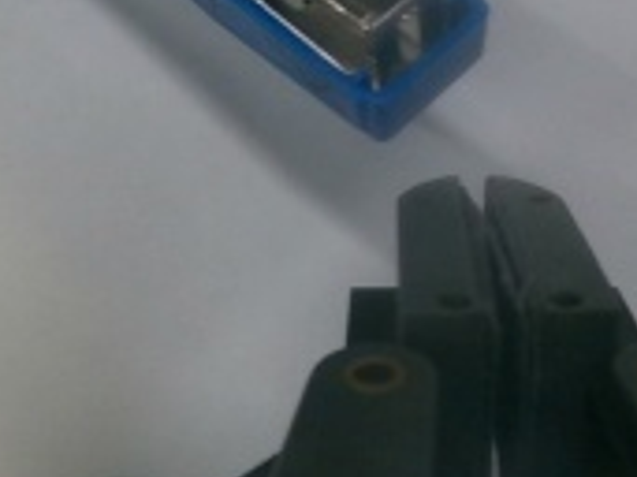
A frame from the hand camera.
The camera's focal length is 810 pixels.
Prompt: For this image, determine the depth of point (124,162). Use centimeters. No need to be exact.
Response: 15

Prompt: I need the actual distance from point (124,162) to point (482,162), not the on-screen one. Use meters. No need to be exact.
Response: 0.06

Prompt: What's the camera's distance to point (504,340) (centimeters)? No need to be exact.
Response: 8

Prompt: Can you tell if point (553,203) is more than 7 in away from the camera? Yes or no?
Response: no

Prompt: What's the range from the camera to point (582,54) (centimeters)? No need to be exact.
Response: 14

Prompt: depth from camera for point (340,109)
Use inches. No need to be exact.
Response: 4

